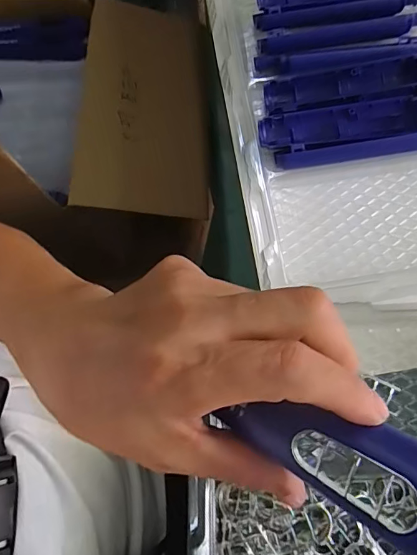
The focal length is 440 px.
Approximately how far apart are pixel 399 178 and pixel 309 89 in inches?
4.74

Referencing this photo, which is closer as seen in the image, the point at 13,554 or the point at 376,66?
the point at 13,554

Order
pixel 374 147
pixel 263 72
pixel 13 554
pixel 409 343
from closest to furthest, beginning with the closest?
pixel 13 554, pixel 409 343, pixel 374 147, pixel 263 72

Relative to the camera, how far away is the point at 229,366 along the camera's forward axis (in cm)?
16.1

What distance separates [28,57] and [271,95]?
47.0 centimetres

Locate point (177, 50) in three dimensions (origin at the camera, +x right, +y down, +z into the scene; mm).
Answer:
(-46, -350, 655)

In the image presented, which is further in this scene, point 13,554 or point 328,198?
point 328,198

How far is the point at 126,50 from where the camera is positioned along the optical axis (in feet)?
2.181

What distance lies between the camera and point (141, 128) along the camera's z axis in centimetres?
73.5

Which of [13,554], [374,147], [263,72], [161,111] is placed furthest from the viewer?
[161,111]

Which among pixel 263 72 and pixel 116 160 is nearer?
pixel 263 72

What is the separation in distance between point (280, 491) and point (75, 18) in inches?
28.73

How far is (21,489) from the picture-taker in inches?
12.53

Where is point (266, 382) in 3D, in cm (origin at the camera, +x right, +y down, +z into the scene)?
(2.1, 3.8, 15.9)

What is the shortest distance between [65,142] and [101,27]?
206 mm

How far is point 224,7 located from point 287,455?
1.453 ft

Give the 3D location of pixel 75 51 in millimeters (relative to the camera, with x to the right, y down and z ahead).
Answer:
(-207, -356, 680)

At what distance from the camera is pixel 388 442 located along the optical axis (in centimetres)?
16.9

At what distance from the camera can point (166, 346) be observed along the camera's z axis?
16.7cm

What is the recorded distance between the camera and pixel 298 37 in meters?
0.410

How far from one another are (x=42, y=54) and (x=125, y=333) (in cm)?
65.9

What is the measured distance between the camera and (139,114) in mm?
714

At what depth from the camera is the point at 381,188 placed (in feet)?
1.252
